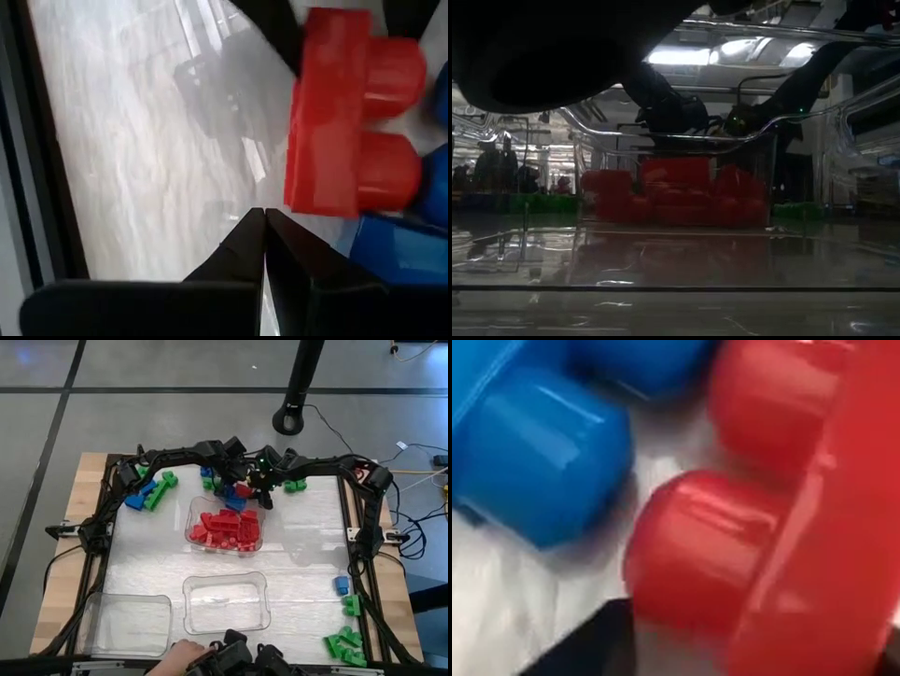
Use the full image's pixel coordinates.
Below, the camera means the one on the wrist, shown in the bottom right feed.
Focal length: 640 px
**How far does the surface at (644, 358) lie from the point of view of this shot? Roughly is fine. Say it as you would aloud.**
ten centimetres

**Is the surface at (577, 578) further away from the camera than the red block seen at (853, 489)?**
yep

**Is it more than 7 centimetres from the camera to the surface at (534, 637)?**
yep

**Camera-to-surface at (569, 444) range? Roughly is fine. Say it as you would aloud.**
ten centimetres

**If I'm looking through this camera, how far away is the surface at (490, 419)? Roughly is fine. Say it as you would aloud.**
ten centimetres

